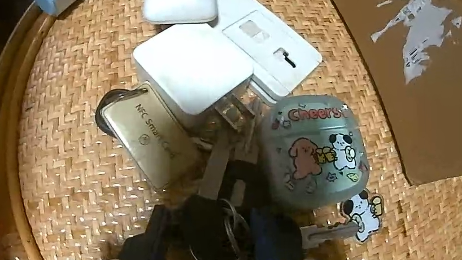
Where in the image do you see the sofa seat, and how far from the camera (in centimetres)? This photo doesn't show any sofa seat.
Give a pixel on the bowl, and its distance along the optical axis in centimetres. I'd need a view that shows the bowl, and this one doesn't.
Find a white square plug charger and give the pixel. (195,74)
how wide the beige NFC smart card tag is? That'd be about 2.9 cm.
